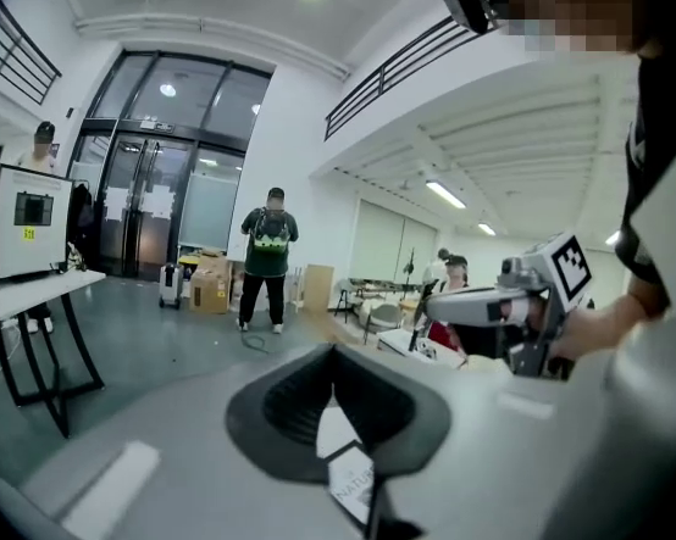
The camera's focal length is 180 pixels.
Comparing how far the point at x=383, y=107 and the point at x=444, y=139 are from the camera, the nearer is the point at x=383, y=107.
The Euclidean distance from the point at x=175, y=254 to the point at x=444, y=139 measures 14.3ft.
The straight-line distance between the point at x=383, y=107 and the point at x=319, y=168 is 5.1ft.
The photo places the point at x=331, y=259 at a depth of 12.2ft.
